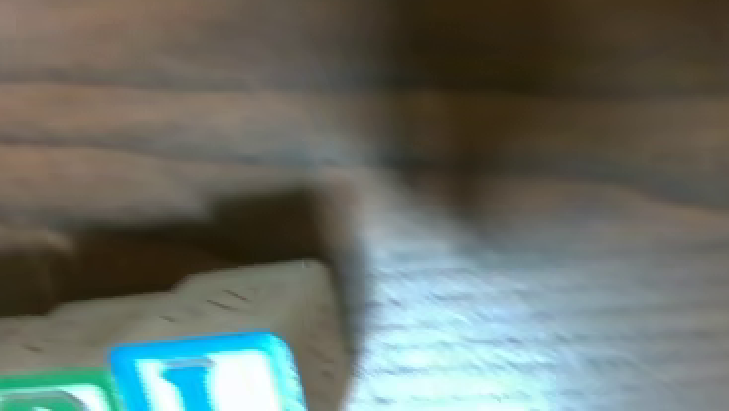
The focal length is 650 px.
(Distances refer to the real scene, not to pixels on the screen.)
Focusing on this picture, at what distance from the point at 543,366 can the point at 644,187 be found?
4.1 cm

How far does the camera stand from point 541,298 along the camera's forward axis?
123 mm

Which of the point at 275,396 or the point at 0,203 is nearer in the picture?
the point at 275,396

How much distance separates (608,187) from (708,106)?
22 mm

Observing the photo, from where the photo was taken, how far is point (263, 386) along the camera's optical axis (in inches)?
4.09

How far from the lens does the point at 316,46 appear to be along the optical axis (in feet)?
0.385

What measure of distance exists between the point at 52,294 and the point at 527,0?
0.113 m

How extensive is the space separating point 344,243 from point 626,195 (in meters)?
0.054

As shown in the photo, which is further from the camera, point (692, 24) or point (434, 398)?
point (434, 398)

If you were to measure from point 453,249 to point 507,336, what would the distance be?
0.070 ft

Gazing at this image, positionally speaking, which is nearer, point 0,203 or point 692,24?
point 692,24

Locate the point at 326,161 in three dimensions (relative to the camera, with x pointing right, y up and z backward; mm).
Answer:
(-7, 8, -123)

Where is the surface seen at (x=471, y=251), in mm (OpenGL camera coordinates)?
(21, -9, -123)

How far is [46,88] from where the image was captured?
0.424 feet

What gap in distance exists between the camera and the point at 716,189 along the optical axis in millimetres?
111

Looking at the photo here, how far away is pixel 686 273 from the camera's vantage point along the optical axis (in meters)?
0.116

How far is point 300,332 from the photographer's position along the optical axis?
0.364 feet

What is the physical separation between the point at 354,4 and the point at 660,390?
0.312 ft

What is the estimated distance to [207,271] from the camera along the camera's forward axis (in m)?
0.134

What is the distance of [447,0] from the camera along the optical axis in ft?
0.365

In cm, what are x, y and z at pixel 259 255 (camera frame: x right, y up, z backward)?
(-2.1, -1.0, -13.1)
